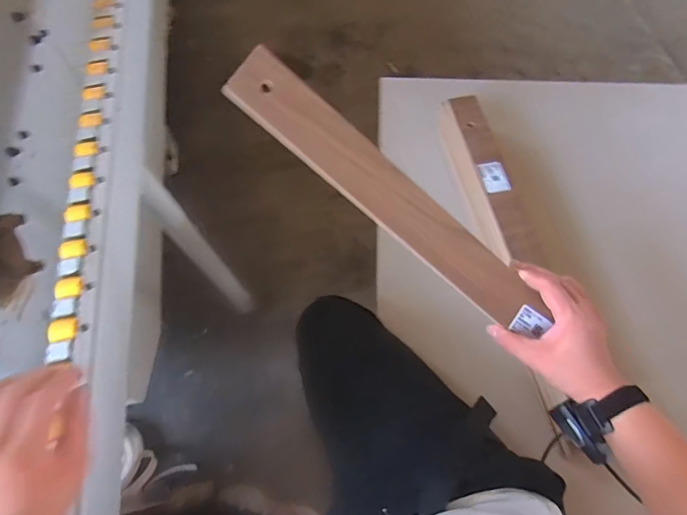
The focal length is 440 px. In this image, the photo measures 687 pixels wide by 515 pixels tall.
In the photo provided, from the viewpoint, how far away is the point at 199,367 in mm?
1389

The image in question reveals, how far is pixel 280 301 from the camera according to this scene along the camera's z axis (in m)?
1.737

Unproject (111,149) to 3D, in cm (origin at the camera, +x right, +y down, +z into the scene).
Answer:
(-32.1, -14.9, 60.3)

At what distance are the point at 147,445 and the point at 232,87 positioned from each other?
1137 millimetres

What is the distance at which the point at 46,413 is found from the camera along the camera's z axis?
0.348m

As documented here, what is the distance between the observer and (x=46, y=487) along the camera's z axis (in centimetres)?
34.0

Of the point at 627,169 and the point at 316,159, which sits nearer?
the point at 316,159

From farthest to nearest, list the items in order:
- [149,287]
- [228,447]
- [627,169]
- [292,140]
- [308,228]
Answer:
[308,228], [228,447], [149,287], [627,169], [292,140]

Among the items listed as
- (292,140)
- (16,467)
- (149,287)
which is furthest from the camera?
(149,287)

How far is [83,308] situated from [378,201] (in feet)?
1.160

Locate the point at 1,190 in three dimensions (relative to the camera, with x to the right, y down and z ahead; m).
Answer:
(-0.548, -0.107, 0.699)

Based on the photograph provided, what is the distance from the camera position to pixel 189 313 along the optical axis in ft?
4.569

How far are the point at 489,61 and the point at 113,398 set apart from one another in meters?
1.973

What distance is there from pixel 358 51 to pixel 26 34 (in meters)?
1.379

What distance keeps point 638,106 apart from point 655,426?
2.347ft

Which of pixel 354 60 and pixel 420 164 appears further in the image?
pixel 354 60

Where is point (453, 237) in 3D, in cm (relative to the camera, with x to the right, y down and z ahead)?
(12.3, -2.2, 48.9)

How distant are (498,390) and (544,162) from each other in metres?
0.569

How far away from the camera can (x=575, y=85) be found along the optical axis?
926mm

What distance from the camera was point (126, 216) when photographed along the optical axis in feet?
2.000

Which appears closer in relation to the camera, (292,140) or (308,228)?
(292,140)

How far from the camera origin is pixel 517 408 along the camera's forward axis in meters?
0.695

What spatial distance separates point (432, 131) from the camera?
3.062ft
